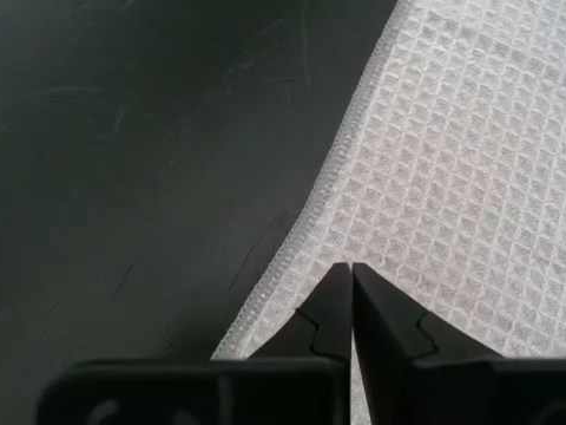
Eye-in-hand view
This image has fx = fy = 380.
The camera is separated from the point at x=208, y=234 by 14.4cm.
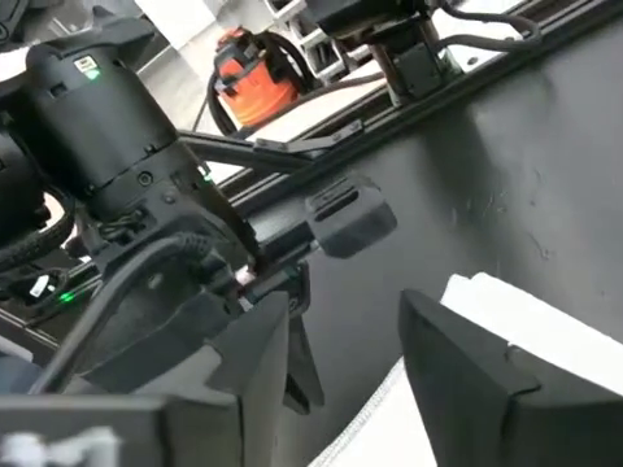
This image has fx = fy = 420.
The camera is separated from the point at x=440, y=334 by 8.0cm.
